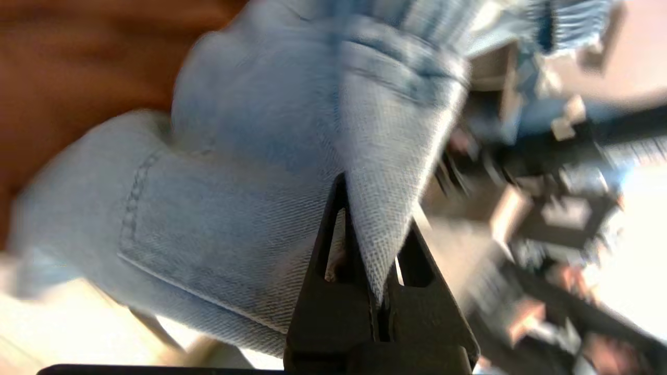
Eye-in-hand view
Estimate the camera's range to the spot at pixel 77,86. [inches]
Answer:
10.7
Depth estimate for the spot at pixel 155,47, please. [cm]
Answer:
30.2
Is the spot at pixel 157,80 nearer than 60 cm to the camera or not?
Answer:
yes
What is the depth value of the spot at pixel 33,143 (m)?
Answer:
0.250
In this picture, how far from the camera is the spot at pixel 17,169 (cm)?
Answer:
24.4
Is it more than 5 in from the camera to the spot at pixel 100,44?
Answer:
yes
